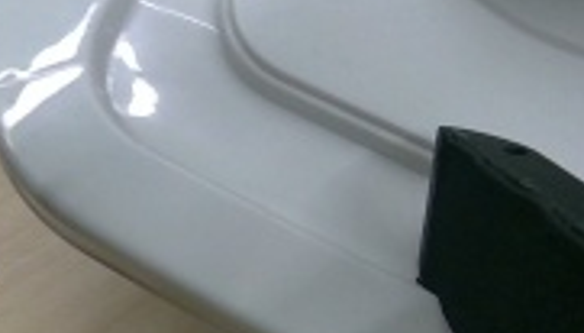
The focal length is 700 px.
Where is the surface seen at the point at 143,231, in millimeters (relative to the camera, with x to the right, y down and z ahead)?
(-25, 11, 114)

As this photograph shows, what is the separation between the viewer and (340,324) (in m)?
0.114

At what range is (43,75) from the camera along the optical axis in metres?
0.106

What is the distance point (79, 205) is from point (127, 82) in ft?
0.076

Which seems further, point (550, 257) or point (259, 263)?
point (259, 263)

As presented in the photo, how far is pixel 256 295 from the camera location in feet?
0.373

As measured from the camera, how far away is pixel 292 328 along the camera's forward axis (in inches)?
4.44

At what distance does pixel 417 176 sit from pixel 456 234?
0.022 meters

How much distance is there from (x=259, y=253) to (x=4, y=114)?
0.153ft

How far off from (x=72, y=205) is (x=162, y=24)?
1.51 inches

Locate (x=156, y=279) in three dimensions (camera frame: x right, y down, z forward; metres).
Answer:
(-0.022, 0.019, 0.114)

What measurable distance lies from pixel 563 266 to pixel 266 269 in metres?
0.049

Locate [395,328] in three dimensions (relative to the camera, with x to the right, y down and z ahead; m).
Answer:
(0.013, 0.022, 0.100)

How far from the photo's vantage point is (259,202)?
0.420ft

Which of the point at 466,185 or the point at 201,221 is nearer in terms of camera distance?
the point at 466,185

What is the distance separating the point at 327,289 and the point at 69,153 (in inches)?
1.83

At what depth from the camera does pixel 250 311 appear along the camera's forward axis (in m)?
0.113

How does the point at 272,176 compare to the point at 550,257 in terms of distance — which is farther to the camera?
the point at 272,176

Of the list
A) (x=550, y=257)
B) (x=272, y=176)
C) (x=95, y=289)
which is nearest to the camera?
(x=550, y=257)

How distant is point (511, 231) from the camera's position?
86mm

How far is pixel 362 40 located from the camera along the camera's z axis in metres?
0.140

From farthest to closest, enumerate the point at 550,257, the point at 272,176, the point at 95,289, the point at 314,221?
the point at 95,289 → the point at 272,176 → the point at 314,221 → the point at 550,257

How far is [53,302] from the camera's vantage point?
0.224 metres
